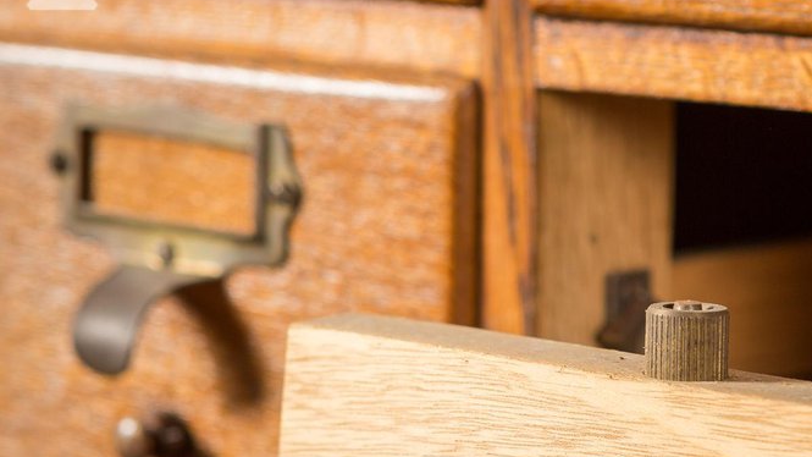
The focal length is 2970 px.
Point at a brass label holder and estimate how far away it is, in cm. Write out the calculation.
Location: (166, 241)
Edges: (73, 343), (261, 124)
Apparent size = √((261 − 73)² + (343 − 124)²) = 289 px
Physical size ≈ 6.7 cm
Depth = focal length × physical size ÷ apparent size = 2970 × 6.7 ÷ 289 = 68.9 cm
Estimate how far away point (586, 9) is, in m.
0.627
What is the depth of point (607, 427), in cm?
52.1
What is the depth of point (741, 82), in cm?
60.7
